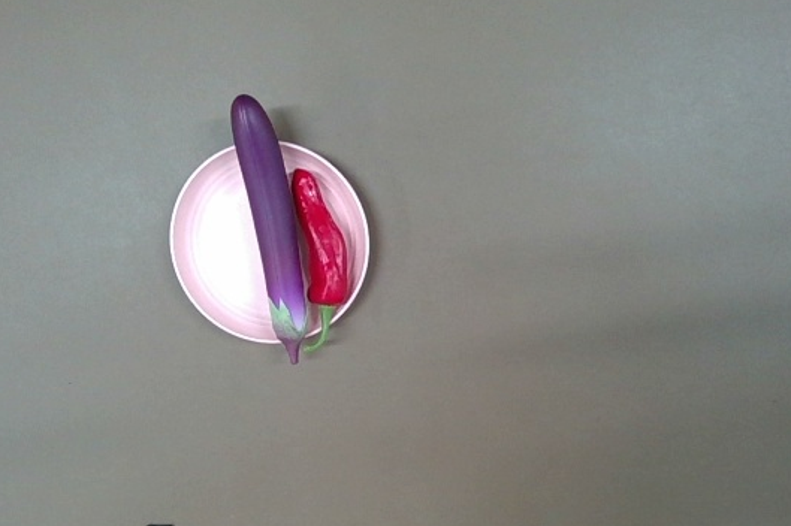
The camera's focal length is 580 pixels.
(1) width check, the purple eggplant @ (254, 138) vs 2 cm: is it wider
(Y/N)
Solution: Y
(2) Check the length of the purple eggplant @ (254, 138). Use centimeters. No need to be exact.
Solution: 23 cm
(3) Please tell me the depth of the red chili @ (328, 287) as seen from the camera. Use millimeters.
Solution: 564 mm
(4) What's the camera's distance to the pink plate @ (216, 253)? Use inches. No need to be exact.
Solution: 23 in
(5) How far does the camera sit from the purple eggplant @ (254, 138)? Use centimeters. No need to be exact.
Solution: 51 cm
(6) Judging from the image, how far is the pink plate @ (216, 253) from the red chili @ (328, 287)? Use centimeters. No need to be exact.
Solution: 13 cm
